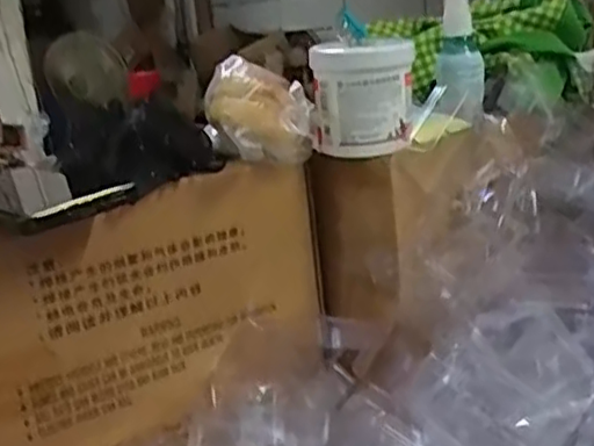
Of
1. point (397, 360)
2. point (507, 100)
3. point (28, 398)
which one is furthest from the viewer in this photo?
point (507, 100)

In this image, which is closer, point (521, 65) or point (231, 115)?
point (231, 115)

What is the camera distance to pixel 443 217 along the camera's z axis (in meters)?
0.60

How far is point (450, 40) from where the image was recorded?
0.63m

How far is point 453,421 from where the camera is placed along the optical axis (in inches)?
19.02

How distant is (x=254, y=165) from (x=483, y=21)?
0.885ft

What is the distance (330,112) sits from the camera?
56.4cm

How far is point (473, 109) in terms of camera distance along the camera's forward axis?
619 millimetres

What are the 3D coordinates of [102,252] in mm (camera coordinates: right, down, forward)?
(-133, 20, 514)

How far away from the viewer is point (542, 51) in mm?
665

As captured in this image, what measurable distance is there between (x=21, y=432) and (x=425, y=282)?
30.5cm

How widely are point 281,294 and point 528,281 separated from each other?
0.635ft

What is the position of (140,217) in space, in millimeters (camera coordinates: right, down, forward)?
(-108, -4, 520)

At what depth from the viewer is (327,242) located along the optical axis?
60.4 centimetres

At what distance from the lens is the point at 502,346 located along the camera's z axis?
56.1cm

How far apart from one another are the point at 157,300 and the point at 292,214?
0.13 meters

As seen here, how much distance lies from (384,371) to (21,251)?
0.27 meters

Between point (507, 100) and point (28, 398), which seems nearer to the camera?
point (28, 398)

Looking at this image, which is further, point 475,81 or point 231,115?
point 475,81

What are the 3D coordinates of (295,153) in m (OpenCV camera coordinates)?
(-0.001, -0.052, 0.568)

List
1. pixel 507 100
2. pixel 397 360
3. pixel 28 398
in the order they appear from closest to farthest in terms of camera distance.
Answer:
pixel 28 398 < pixel 397 360 < pixel 507 100

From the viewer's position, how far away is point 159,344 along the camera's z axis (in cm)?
54.9

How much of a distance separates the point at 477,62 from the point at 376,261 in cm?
19.7
